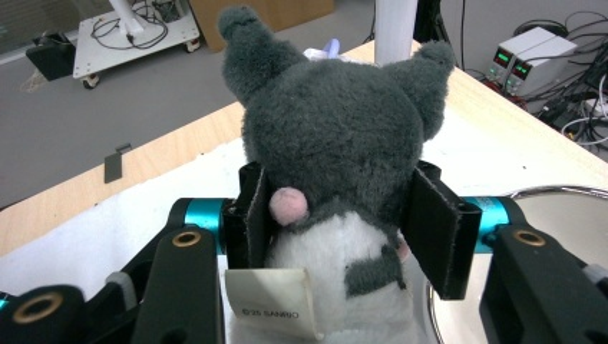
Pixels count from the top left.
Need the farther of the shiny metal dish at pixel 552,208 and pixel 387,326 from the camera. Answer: the shiny metal dish at pixel 552,208
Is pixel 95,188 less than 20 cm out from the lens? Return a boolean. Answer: false
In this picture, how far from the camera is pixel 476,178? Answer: approximately 28.7 cm
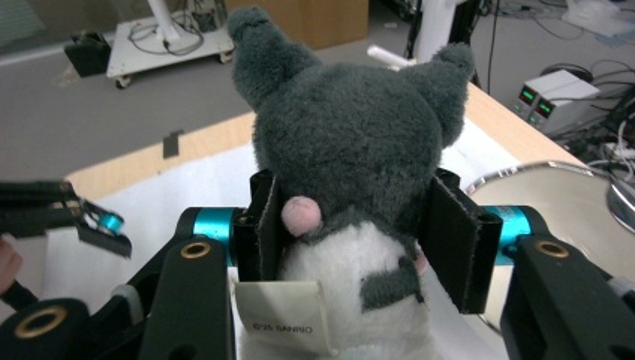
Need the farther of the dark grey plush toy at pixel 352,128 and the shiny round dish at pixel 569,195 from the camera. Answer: the shiny round dish
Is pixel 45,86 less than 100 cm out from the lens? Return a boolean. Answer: false
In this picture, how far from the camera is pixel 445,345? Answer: approximately 23.8 cm
